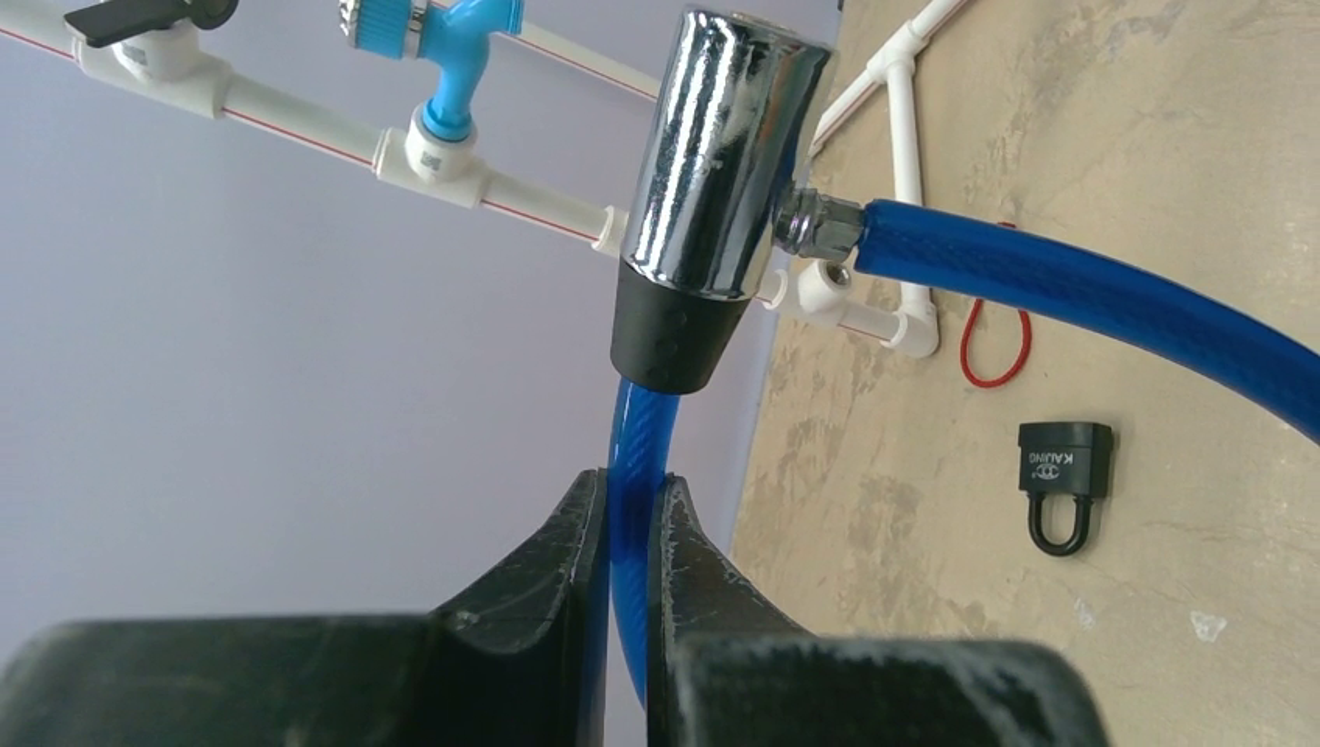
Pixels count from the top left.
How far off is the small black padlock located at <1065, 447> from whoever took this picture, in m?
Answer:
0.436 m
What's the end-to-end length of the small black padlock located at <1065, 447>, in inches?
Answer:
3.4 in
